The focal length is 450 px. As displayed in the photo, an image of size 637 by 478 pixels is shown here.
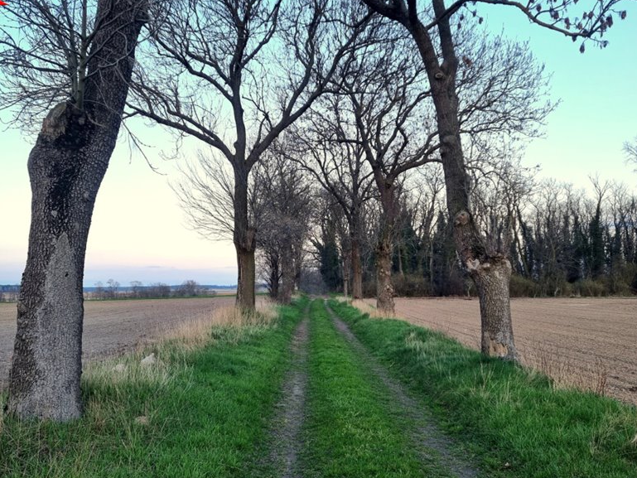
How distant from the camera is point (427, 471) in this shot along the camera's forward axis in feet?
15.7

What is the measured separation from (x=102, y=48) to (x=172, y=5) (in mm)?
5578

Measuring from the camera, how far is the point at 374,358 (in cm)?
1254

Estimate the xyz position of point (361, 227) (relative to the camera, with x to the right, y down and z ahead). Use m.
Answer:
(3.25, -0.86, 33.55)

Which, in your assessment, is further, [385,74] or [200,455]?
[385,74]

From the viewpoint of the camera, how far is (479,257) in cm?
932

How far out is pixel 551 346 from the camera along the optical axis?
1565cm

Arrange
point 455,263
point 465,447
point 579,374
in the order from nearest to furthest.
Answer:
point 465,447 < point 579,374 < point 455,263

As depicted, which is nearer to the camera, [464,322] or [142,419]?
[142,419]

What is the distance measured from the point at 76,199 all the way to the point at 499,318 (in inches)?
311

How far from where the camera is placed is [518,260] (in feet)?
220

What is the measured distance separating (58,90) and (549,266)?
67.4 meters

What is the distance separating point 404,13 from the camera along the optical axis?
984 centimetres

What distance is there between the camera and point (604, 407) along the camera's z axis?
5.66 metres

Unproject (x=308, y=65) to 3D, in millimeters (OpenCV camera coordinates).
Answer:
(-329, -5785, 14852)

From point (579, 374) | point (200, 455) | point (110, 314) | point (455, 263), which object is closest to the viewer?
point (200, 455)

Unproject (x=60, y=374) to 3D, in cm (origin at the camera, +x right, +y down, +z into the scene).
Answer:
(-298, 158, 514)

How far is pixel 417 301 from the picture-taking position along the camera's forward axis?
203 ft

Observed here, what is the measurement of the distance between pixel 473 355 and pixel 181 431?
6319 mm

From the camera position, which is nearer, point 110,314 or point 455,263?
point 110,314

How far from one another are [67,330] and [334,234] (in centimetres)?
4086

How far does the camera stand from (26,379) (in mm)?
4984

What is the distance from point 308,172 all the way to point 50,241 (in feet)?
81.5
